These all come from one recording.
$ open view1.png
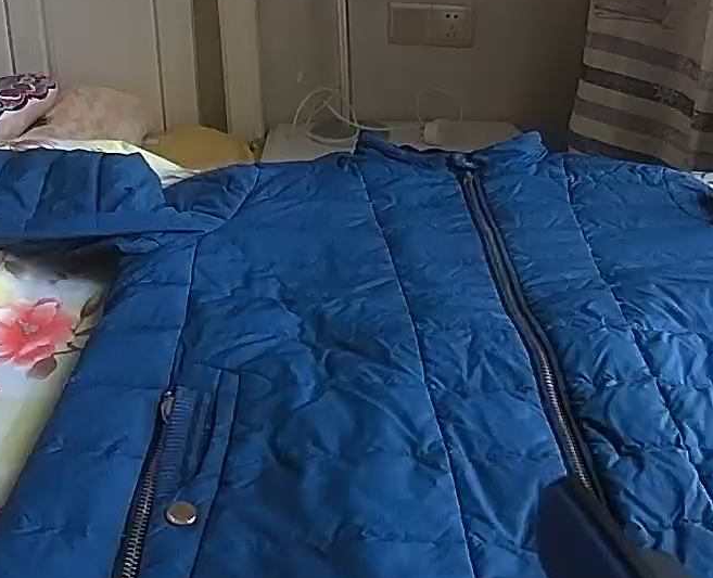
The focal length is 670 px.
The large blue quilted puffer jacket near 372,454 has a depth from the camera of 28.4 centimeters.
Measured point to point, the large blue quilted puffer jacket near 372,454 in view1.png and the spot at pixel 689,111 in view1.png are 90.5 centimeters apart.
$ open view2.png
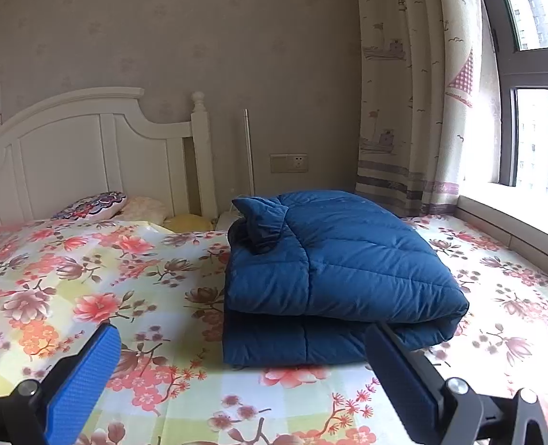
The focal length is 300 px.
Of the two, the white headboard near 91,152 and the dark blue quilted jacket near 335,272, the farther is the white headboard.
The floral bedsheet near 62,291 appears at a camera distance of 34.8 centimeters.
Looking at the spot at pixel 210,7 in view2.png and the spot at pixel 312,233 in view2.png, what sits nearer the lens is the spot at pixel 312,233 in view2.png.
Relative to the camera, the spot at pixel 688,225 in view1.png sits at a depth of 50.5 centimeters.
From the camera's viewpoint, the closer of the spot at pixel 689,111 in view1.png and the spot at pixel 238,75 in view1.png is the spot at pixel 689,111 in view1.png.
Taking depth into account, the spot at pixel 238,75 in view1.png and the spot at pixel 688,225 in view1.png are 95.4 centimeters apart.
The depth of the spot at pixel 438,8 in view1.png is 123.3 centimeters.
